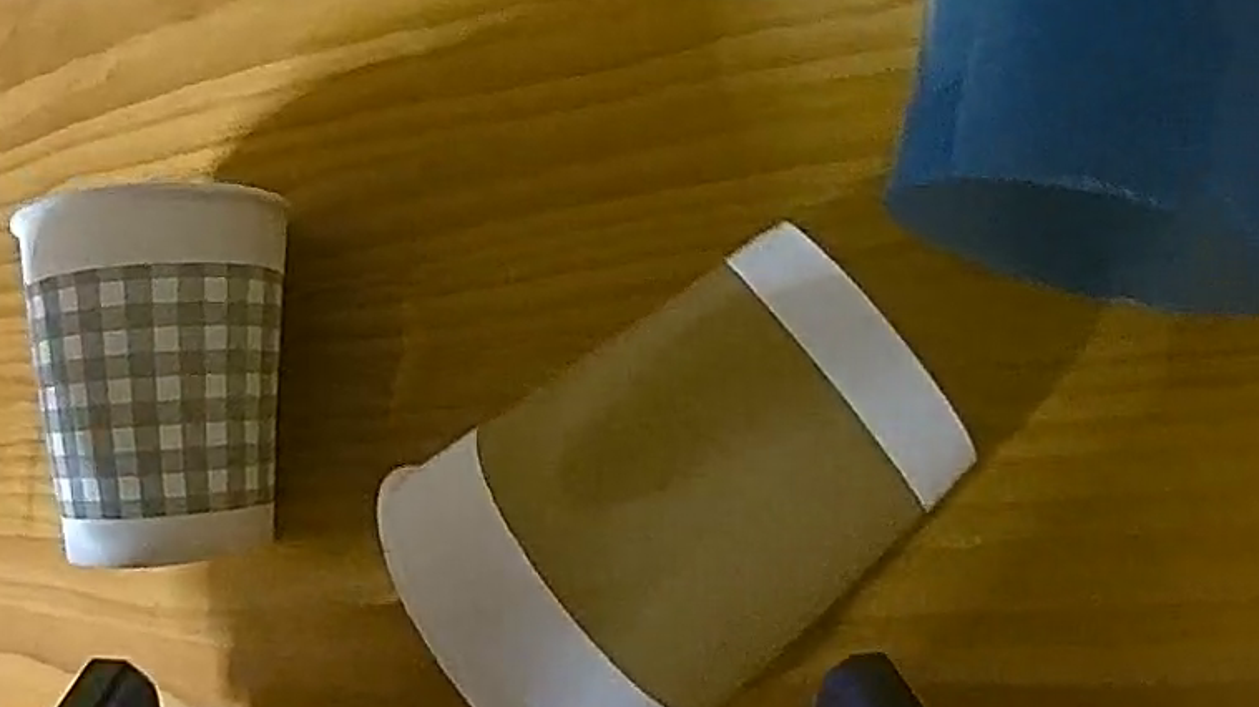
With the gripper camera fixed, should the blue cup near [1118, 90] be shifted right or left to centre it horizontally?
Left
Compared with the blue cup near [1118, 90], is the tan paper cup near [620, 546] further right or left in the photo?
Left
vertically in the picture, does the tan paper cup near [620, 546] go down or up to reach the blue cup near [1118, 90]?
Up
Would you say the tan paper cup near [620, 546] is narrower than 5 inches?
Yes
